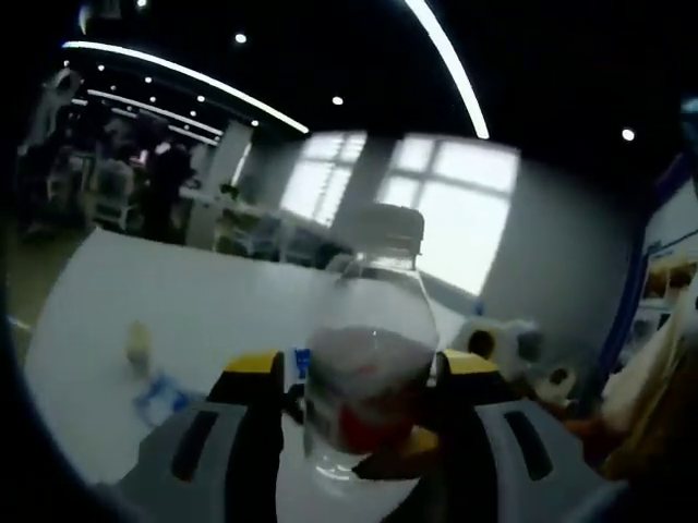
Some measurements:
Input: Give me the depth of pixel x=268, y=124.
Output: 4.60 meters
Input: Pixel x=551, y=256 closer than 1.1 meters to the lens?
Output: No
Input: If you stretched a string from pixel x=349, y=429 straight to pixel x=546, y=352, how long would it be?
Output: 2.62 meters
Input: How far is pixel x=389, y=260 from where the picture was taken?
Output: 0.09 meters
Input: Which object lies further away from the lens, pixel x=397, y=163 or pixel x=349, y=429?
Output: Pixel x=397, y=163
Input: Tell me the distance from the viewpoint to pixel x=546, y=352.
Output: 1.62 meters
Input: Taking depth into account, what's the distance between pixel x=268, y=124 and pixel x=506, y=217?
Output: 5.24 meters
